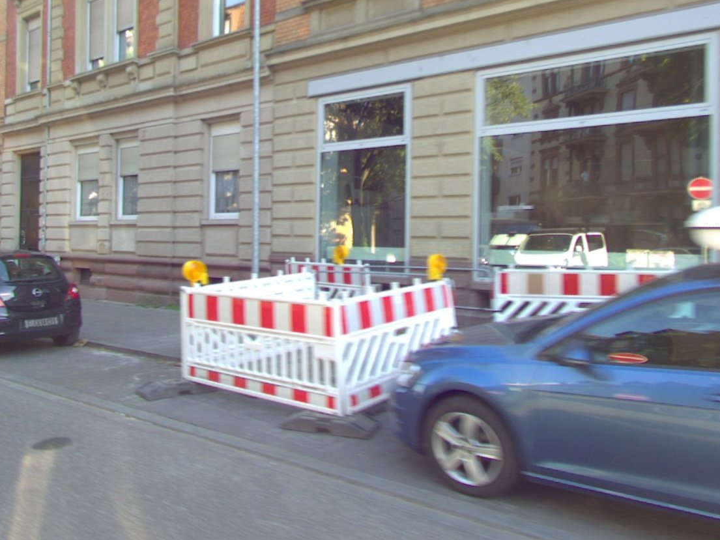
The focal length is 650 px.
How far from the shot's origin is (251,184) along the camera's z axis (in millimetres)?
12138

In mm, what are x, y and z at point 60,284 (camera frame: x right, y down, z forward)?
(-4330, 219, 8996)

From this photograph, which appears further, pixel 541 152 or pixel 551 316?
pixel 541 152

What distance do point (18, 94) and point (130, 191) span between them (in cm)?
599

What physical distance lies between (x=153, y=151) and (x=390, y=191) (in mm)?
5327

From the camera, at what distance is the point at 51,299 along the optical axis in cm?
884

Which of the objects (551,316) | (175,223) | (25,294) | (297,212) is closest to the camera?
(551,316)

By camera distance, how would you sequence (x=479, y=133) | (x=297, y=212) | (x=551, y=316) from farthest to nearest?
1. (x=297, y=212)
2. (x=479, y=133)
3. (x=551, y=316)

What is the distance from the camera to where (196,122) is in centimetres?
1302

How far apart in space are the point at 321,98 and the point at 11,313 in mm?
6032

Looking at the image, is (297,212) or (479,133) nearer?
(479,133)

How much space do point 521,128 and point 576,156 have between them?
5.21m

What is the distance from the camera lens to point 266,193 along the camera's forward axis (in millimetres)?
11957

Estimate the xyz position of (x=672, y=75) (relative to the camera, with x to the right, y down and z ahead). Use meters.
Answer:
(4.80, -2.95, 10.57)

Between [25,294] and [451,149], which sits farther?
[451,149]

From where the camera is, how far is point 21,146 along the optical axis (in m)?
17.4

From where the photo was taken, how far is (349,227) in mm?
12647

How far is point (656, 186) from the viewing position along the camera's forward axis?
43.0ft

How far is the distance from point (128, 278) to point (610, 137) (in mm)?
10607

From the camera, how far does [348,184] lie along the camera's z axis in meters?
13.3

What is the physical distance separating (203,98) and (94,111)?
3621 millimetres

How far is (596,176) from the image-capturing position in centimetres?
1373

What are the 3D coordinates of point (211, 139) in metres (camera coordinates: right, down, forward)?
(-3.10, -2.63, 13.14)
